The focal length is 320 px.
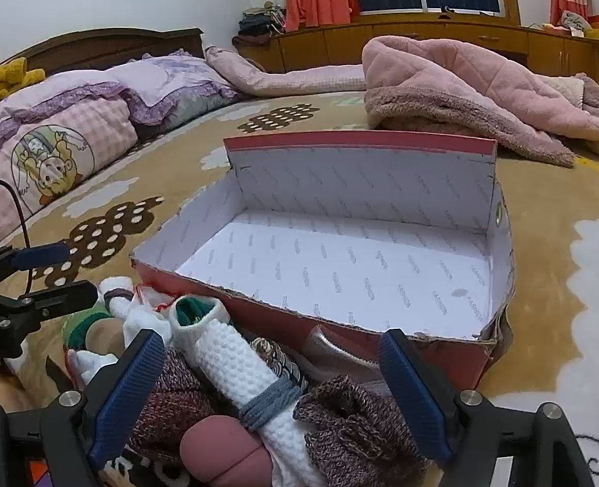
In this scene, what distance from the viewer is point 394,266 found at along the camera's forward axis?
0.25 meters

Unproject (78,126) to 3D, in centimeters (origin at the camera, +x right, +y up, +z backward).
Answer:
(-62.5, 34.3, -70.7)

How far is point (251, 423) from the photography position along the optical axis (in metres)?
0.13

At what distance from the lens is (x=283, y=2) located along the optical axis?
7.424 feet

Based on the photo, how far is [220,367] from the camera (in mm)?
142

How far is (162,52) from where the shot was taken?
5.373ft

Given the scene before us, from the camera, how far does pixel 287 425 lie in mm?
125

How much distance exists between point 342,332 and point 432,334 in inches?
3.00

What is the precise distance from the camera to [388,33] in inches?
73.53

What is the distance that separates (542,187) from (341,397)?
37.1 cm

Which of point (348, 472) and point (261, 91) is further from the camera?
point (261, 91)

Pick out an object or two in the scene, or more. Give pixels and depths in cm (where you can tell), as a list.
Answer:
- pink quilted blanket [479, 91]
- open red shoebox [497, 257]: 20.4 cm
- pink soft toy [223, 453]: 11.6 cm

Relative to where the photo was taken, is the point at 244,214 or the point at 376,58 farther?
the point at 376,58

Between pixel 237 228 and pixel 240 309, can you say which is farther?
pixel 237 228

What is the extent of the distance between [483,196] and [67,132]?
0.96 meters

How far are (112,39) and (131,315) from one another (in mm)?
1877

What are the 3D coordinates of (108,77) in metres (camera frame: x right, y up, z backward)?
(-0.641, 0.579, -0.838)

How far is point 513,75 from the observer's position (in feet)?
1.41
